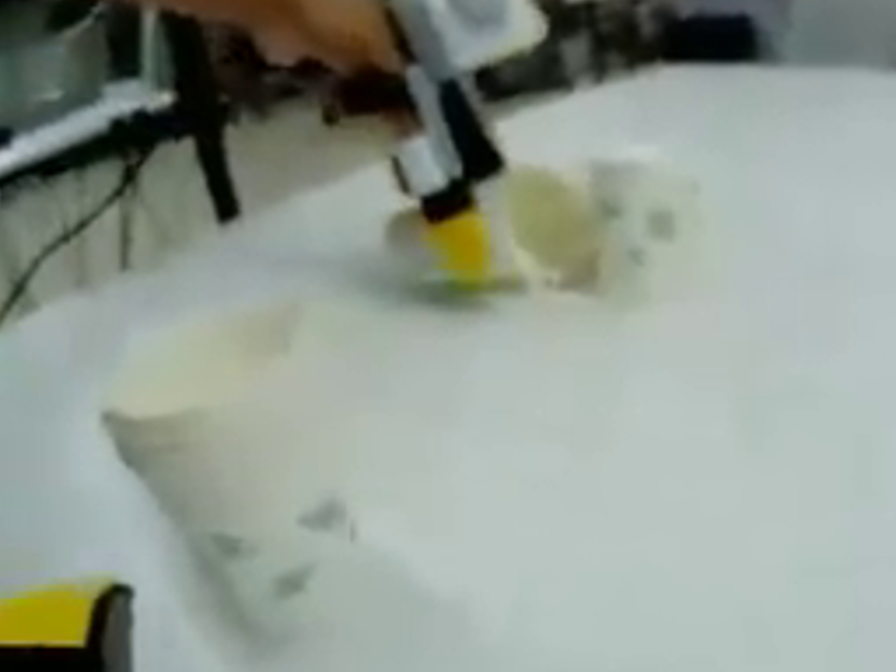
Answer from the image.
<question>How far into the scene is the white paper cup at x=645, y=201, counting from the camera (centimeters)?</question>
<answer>39.8 centimeters.</answer>
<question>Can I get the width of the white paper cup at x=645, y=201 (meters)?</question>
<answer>0.058 meters.</answer>
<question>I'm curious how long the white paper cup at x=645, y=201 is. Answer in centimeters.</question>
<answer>8.5 centimeters.</answer>
